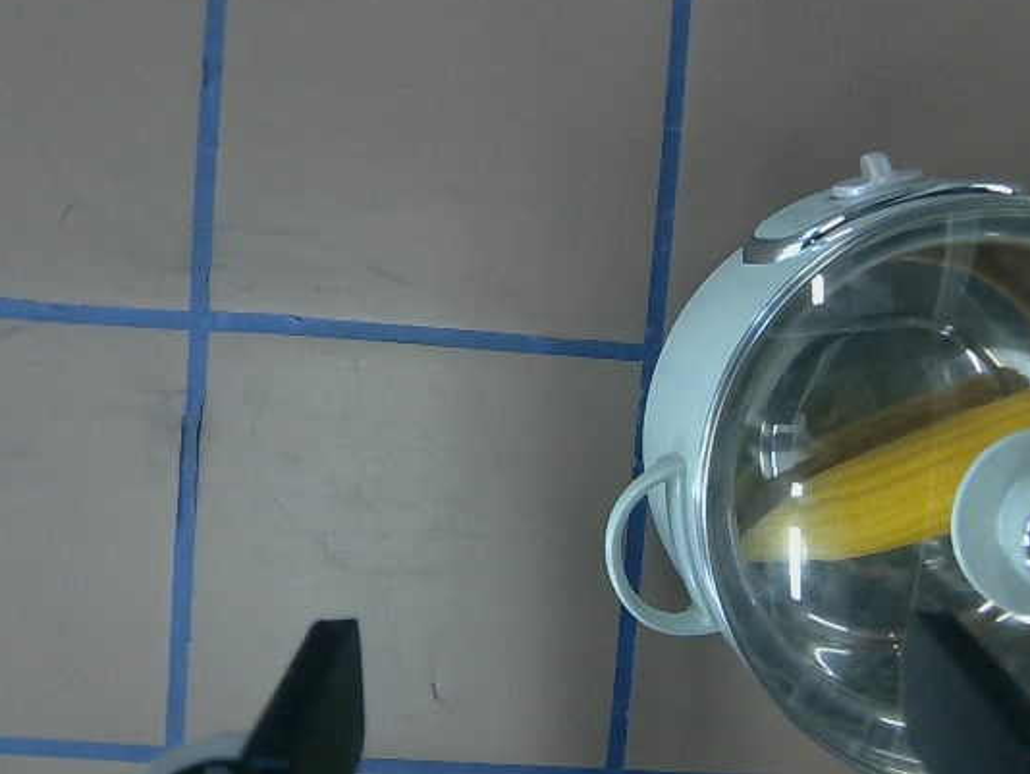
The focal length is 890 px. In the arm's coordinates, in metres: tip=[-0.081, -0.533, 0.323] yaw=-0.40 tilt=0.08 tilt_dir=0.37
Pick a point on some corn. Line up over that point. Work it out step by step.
Corn: at (884, 500)
Going straight down, the gripper lands at: (546, 393)
Gap right in the image ≈ 0.148 m
Gap up in the image ≈ -0.039 m
Image right, in the arm's axes = (cos(yaw), sin(yaw)) = (cos(-0.40), sin(-0.40)) = (0.921, -0.389)
Image up, in the arm's axes = (-sin(yaw), cos(yaw)) = (0.389, 0.921)
Move = gap right × image right + gap up × image up = 0.148 × (0.921, -0.389) + (-0.039) × (0.389, 0.921) = (0.121, -0.093) m
New position = tip + move = (-0.081, -0.533) + (0.121, -0.093) = (0.040, -0.626) m
Distance to move = √(0.121² + (-0.093)²) = 0.153 m
Already lined up (within 0.02 m)? 0.153 ≥ 0.02, so no
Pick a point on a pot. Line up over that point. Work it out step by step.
Pot: at (909, 398)
Going straight down, the gripper lands at: (546, 393)
Gap right in the image ≈ 0.180 m
Gap up in the image ≈ 0.000 m
Image right, in the arm's axes = (cos(yaw), sin(yaw)) = (cos(-0.40), sin(-0.40)) = (0.921, -0.389)
Image up, in the arm's axes = (-sin(yaw), cos(yaw)) = (0.389, 0.921)
Move = gap right × image right + gap up × image up = 0.180 × (0.921, -0.389) + 0.000 × (0.389, 0.921) = (0.166, -0.070) m
New position = tip + move = (-0.081, -0.533) + (0.166, -0.070) = (0.085, -0.603) m
Distance to move = √(0.166² + (-0.070)²) = 0.180 m
Already lined up (within 0.02 m)? 0.180 ≥ 0.02, so no
